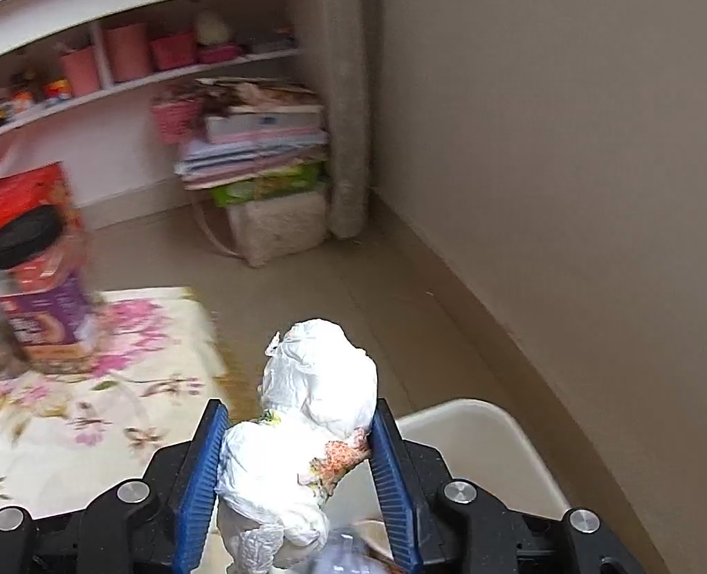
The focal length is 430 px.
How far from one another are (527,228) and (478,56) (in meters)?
0.275

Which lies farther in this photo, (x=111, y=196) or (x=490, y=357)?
(x=111, y=196)

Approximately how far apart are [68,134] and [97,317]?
3.067 ft

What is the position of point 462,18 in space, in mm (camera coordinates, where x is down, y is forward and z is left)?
(-427, 568, -186)

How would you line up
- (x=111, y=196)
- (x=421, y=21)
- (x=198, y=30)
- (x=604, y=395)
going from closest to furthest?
(x=604, y=395) → (x=421, y=21) → (x=198, y=30) → (x=111, y=196)

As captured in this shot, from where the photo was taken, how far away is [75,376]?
1.253 ft

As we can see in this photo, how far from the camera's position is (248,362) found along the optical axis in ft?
2.484

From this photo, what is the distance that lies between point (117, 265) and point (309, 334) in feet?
3.583

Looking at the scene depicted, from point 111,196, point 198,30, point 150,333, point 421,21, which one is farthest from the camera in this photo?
point 111,196

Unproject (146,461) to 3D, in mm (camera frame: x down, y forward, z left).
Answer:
(151, 314, 176)

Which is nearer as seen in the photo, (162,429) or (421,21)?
(162,429)

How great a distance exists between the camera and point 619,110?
1.229ft

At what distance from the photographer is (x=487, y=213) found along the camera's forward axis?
679mm

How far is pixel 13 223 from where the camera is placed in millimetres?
331

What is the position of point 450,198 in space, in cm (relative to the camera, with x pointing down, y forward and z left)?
(-16.5, 77.6, -18.3)

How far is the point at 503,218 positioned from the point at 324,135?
44.9cm

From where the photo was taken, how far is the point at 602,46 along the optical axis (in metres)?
0.360

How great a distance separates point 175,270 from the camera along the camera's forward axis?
989mm

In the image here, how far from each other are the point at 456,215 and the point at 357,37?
39.9cm

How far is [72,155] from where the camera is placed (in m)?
1.024

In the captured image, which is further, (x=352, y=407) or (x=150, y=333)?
(x=150, y=333)

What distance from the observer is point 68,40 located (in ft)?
2.490

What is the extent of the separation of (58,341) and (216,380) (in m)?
0.177
